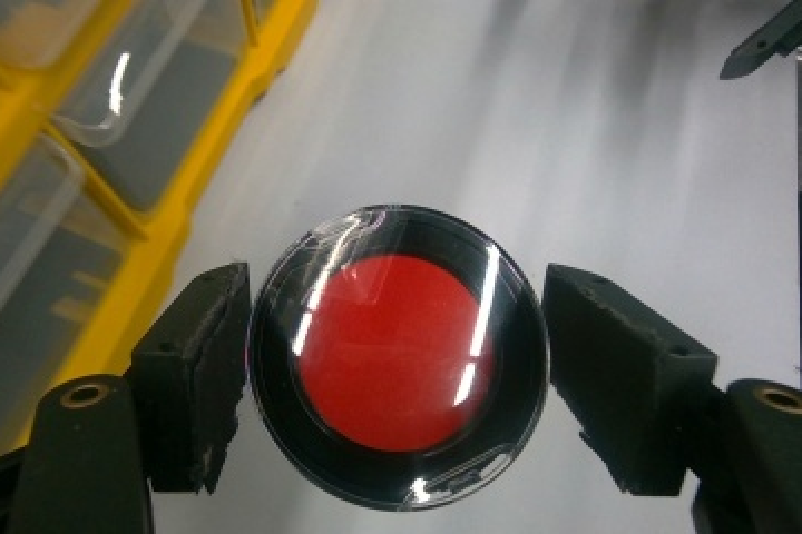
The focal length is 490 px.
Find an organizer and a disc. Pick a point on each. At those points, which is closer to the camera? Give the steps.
Organizer: pixel (159, 210), depth ≈ 22.2 cm
Disc: pixel (397, 354), depth ≈ 8.3 cm
Depths: 8.3 < 22.2
Answer: disc
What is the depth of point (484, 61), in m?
0.295
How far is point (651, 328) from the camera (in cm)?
7.2
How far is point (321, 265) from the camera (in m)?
0.087
